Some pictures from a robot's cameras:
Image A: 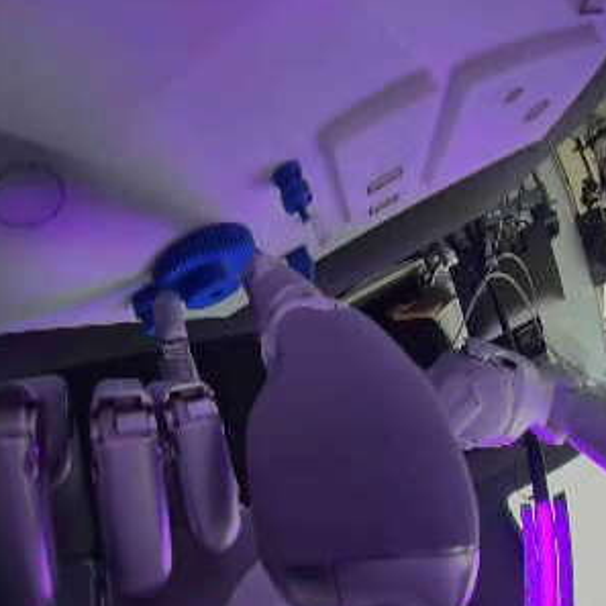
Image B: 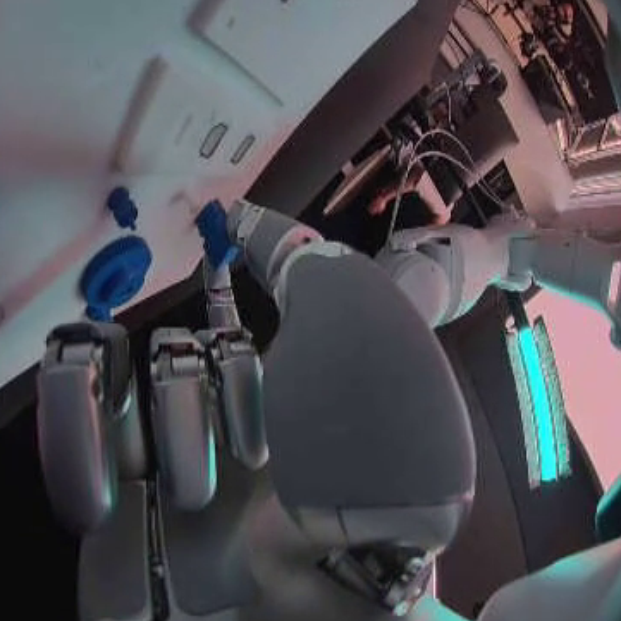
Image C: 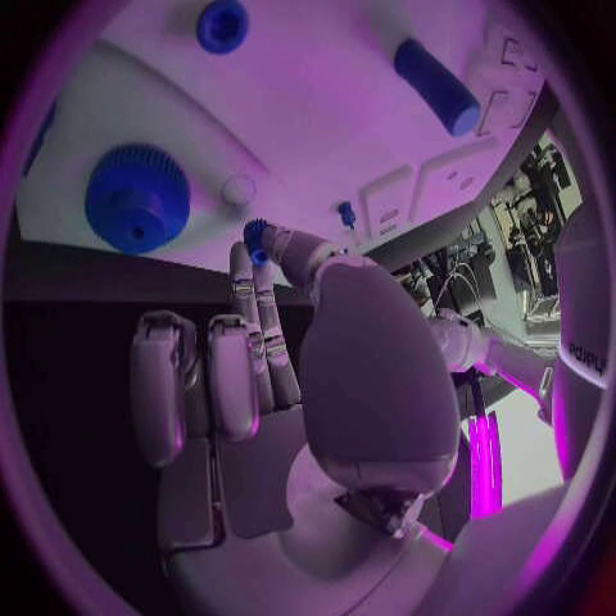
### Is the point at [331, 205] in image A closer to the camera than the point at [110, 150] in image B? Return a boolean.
false

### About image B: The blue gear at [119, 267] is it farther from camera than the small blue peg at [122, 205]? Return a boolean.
true

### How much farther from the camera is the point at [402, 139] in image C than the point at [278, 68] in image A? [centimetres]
2.0

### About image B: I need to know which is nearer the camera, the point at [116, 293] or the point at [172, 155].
point at [172, 155]

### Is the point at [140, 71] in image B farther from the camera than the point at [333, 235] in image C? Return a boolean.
false

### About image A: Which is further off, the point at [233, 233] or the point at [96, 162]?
point at [233, 233]

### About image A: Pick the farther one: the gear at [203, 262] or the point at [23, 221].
gear at [203, 262]

